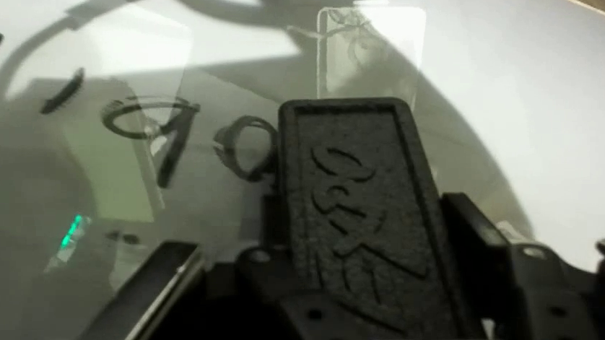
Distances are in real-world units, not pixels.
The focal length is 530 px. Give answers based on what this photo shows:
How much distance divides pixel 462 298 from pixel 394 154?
0.053m

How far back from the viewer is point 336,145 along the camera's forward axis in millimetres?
173

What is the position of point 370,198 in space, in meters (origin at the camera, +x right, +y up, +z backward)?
(0.020, -0.008, -0.160)

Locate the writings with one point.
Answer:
(63, 93)

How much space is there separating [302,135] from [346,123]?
0.017m

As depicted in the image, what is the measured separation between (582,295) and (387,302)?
0.044 meters

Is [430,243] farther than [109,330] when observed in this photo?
Yes

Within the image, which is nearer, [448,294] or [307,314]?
[307,314]

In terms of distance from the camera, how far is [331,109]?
0.608 ft

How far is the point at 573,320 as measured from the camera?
96 mm

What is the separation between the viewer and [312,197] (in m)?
0.157

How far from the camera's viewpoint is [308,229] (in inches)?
5.91

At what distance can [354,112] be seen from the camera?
0.187 metres

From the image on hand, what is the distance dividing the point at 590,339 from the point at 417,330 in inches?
1.88

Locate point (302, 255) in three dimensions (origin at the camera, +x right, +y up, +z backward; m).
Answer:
(0.000, -0.023, -0.144)

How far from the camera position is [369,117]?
0.610 feet

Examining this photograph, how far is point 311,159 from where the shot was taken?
169 millimetres
